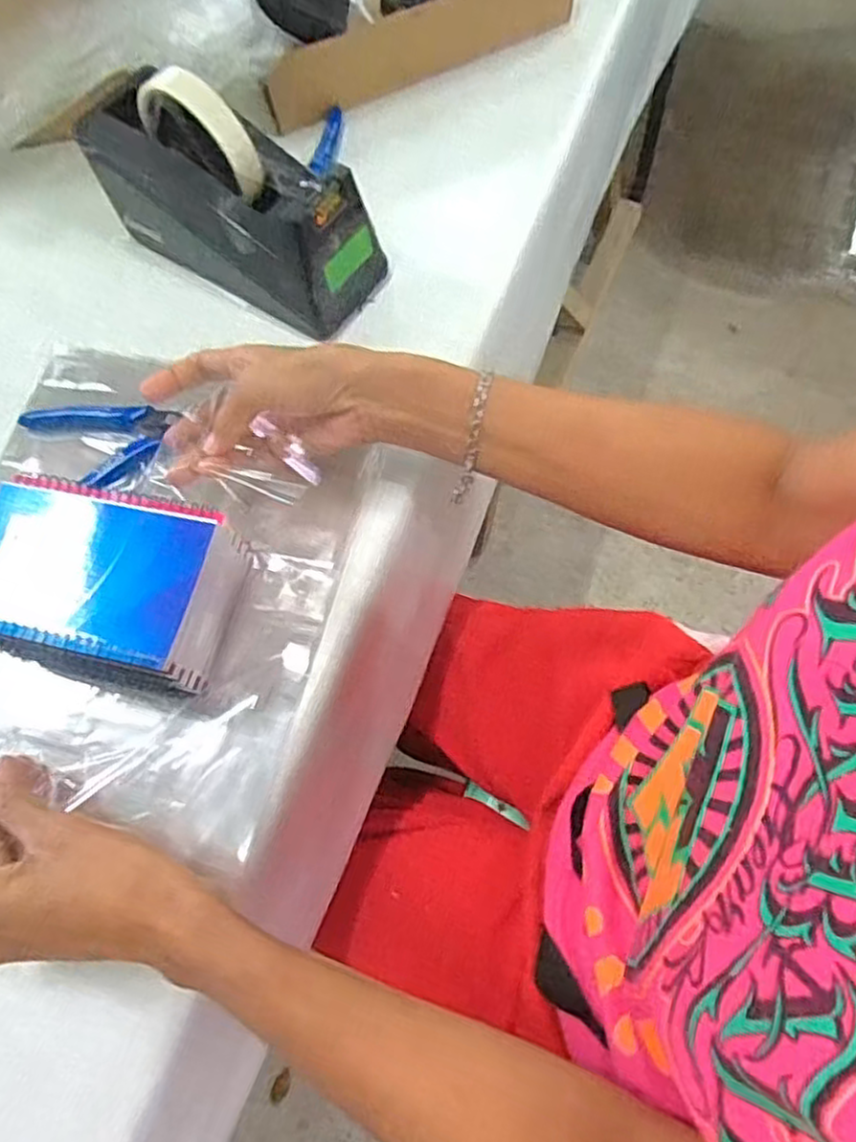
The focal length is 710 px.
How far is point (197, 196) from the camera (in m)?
0.446
